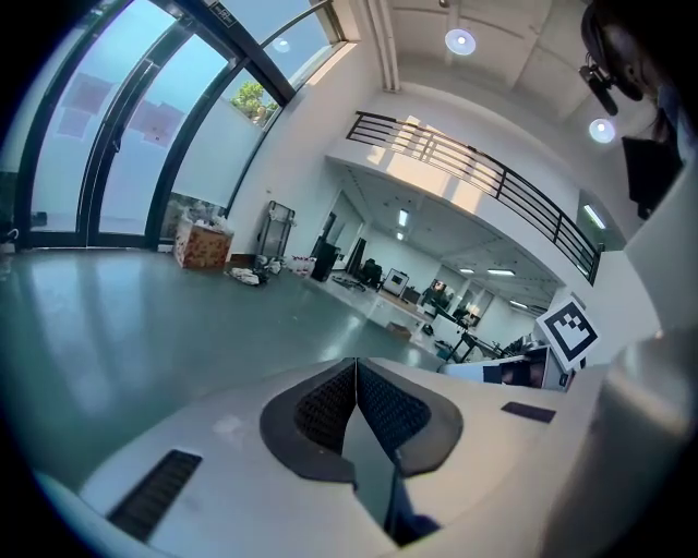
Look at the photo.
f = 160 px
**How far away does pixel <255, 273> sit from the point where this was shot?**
205.6 cm

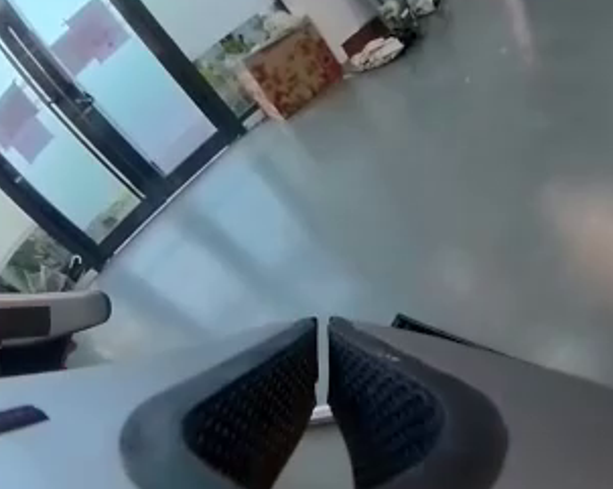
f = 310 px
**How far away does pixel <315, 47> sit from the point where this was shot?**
185.0 cm

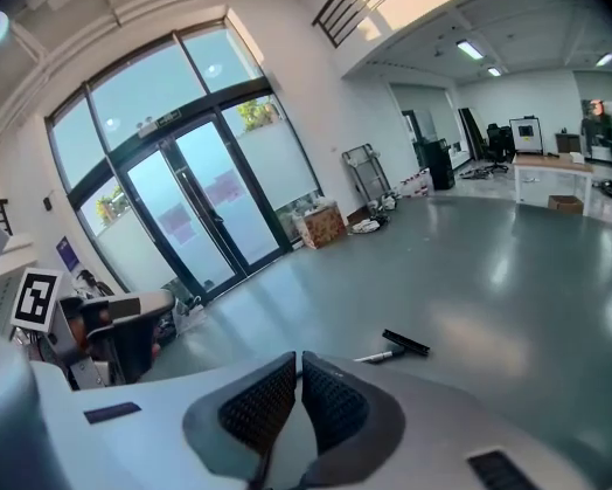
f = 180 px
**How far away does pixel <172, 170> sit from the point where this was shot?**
204.1 cm

